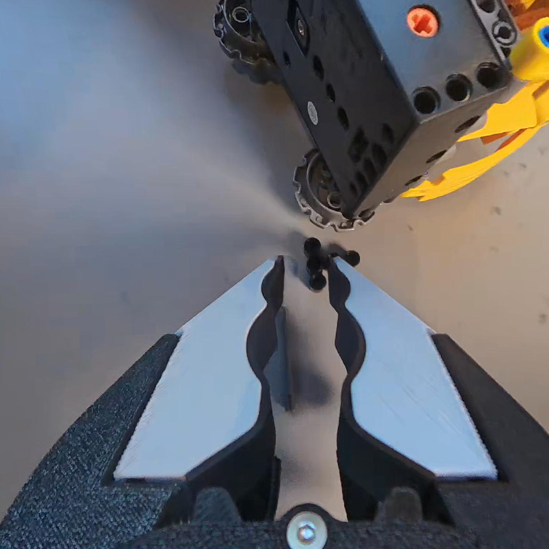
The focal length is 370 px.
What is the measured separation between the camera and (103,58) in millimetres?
192

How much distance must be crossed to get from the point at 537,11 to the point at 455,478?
115mm

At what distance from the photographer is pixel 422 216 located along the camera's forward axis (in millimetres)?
167

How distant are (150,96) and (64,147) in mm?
46

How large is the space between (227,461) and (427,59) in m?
0.09

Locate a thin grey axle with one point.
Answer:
(284, 356)

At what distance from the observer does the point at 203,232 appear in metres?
0.17

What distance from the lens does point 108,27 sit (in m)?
0.20

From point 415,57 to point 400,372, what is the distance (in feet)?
0.22

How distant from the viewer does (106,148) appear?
18.2cm

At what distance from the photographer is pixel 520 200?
166mm

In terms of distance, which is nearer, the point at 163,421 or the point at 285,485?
the point at 163,421

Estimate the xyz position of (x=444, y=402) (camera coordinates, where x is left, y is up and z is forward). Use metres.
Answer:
(-0.036, -0.027, 0.071)

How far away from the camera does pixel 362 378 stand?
0.08 meters

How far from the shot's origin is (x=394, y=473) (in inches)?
2.46

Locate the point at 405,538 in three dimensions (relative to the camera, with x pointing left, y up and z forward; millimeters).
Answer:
(-18, -37, 47)

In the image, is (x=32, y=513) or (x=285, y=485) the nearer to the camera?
(x=32, y=513)
